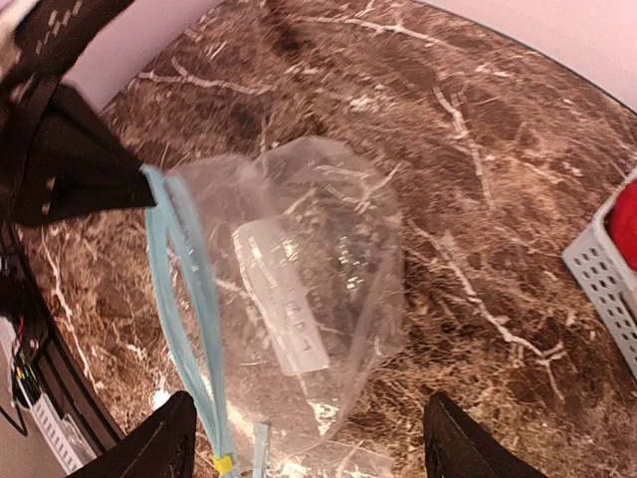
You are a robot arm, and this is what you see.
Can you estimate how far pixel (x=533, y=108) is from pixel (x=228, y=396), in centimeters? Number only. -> 46.2
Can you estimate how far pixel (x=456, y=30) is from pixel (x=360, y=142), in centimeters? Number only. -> 25.3
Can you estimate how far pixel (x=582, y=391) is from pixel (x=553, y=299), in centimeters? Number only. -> 9.5
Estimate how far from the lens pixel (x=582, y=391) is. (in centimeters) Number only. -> 22.2
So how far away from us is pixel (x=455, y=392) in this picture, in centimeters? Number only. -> 25.3
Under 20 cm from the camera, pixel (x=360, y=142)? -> Nope
